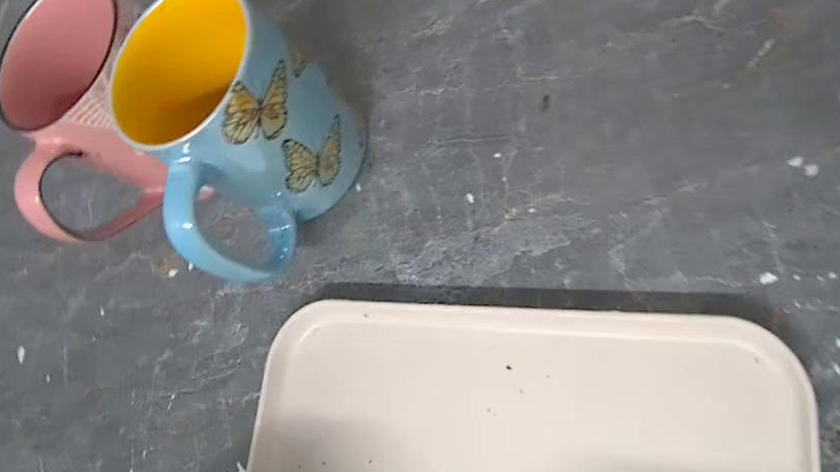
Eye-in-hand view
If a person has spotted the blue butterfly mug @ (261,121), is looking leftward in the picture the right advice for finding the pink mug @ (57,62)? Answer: yes
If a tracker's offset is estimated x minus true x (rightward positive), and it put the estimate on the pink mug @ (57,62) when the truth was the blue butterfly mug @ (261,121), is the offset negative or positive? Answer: negative
